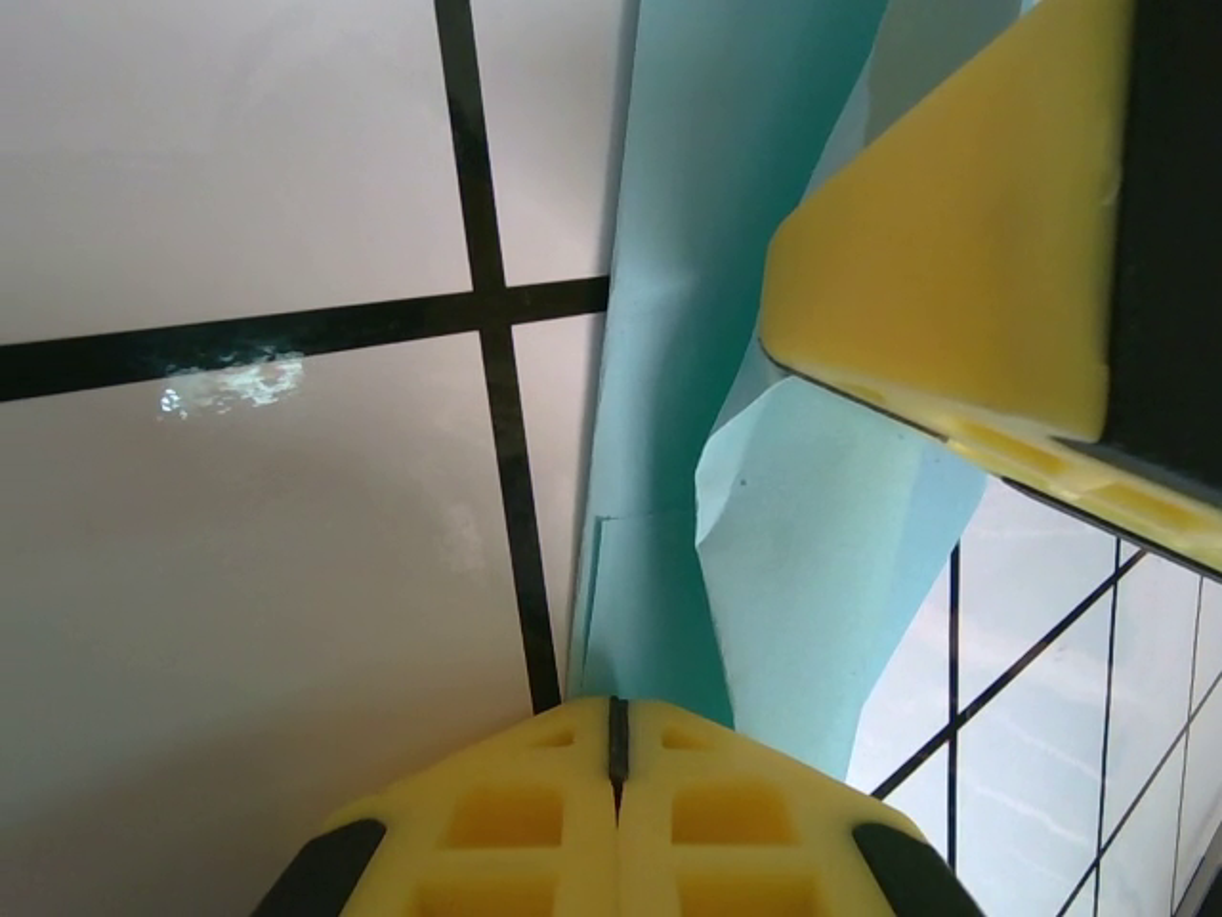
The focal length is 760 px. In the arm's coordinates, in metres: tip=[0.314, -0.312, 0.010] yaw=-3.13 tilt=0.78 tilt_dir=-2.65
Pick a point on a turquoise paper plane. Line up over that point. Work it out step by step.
Turquoise paper plane: pixel (659, 480)
Spot straight below the gripper: (601, 728)
Error right in the image ~ 0.008 m
Error up in the image ~ 0.031 m
Image right, in the arm's axes = (cos(yaw), sin(yaw)) = (cos(-3.13), sin(-3.13)) = (-1.000, -0.012)
Image up, in the arm's axes = (-sin(yaw), cos(yaw)) = (0.012, -1.000)
Move = error right * image right + error up * image up = 0.008 * (-1.000, -0.012) + 0.031 * (0.012, -1.000) = (-0.008, -0.031) m
New position = tip + move = (0.314, -0.312) + (-0.008, -0.031) = (0.306, -0.343) m
Distance to move = sqrt((-0.008)**2 + (-0.031)**2) = 0.032 m
Lined up to begin with (within 0.02 m)? 0.032 >= 0.02, so no
